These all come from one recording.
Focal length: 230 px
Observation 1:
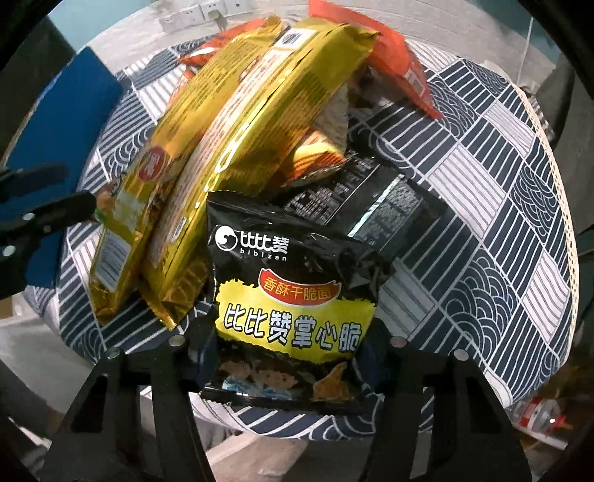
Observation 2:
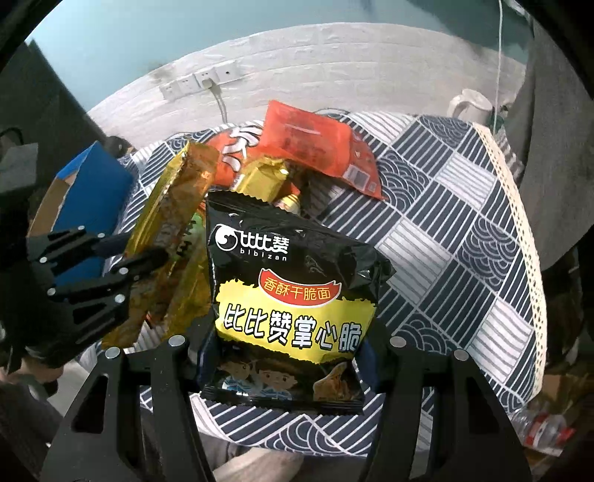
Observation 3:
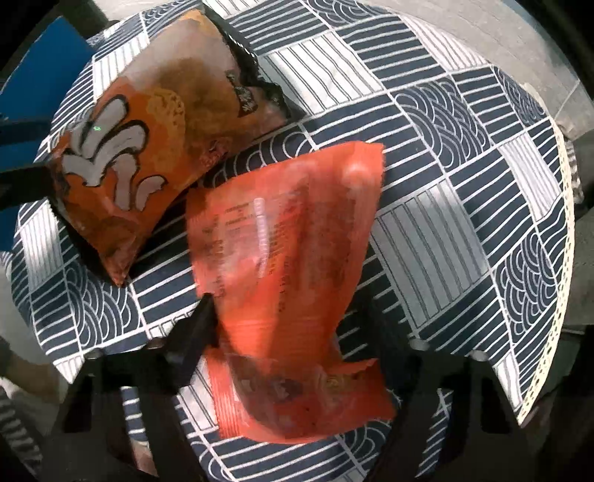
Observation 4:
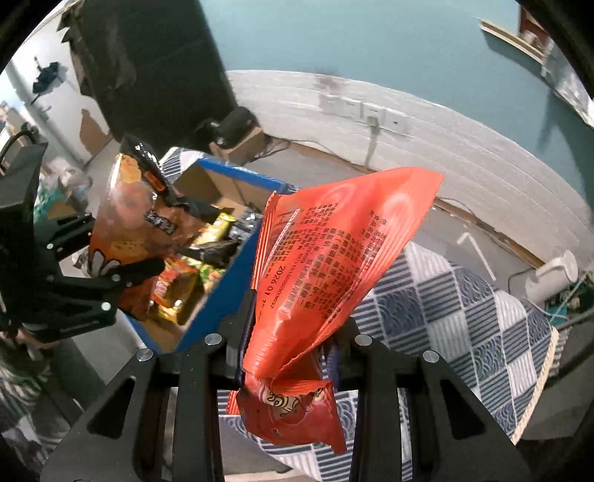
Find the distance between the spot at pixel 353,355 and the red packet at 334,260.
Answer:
1.4 in
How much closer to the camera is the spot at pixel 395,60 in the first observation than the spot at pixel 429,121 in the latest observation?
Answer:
16.6 in
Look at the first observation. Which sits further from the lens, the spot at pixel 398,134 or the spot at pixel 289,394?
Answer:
The spot at pixel 398,134
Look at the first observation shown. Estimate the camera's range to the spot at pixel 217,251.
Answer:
3.5 in
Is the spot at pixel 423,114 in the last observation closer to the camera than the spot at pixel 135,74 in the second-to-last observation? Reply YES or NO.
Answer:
NO
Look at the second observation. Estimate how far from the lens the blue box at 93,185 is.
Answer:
10.3 in
